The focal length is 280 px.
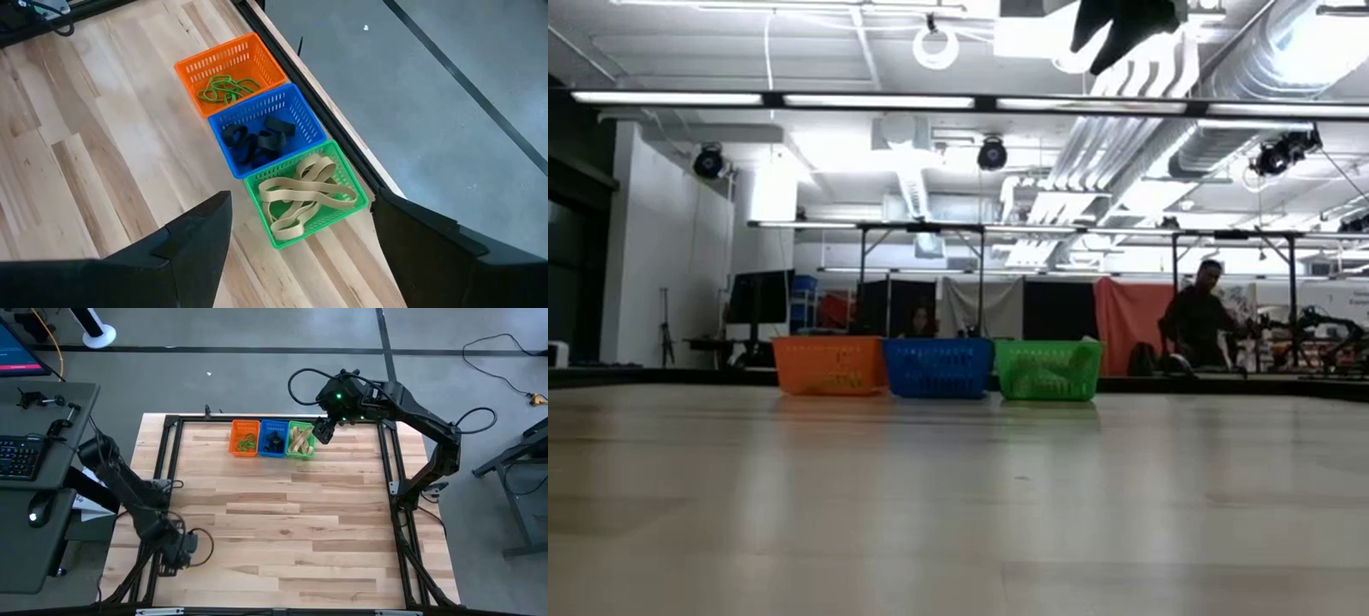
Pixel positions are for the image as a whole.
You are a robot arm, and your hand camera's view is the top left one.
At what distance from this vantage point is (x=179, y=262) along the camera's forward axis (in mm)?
62

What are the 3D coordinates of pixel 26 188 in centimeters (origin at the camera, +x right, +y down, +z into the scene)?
(-38.4, 5.0, 42.0)

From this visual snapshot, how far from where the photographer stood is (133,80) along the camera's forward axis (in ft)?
1.633

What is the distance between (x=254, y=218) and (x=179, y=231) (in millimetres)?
377

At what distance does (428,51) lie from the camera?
1.696 meters

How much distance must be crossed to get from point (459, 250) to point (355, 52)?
1759 millimetres

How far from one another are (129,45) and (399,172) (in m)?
1.302

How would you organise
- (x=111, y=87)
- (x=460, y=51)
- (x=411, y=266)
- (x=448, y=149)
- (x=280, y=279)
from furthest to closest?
(x=460, y=51)
(x=448, y=149)
(x=111, y=87)
(x=280, y=279)
(x=411, y=266)

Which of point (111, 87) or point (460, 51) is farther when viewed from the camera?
point (460, 51)

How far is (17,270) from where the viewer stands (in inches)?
1.38

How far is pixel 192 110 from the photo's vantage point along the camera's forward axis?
0.489m

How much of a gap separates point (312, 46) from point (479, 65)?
103.4cm

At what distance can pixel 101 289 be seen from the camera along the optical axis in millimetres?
39

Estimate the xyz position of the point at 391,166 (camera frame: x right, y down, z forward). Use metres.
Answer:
(0.577, 0.054, 1.425)

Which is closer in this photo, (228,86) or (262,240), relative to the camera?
(262,240)

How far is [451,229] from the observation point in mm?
72

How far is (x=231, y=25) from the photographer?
0.557 m
